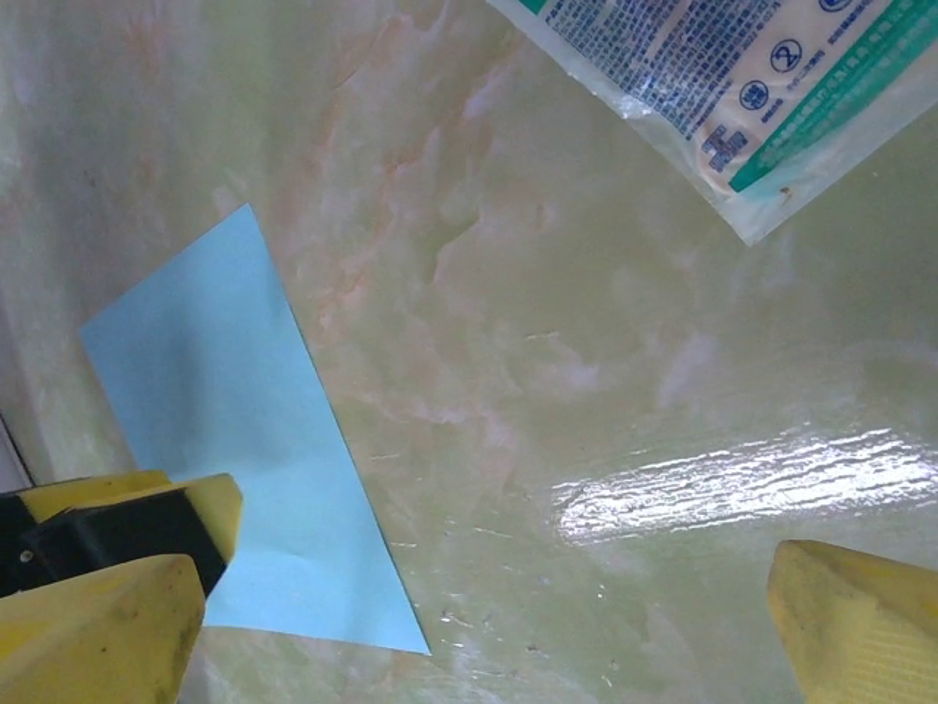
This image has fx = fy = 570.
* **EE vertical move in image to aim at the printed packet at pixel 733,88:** up
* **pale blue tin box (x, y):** pale blue tin box not visible
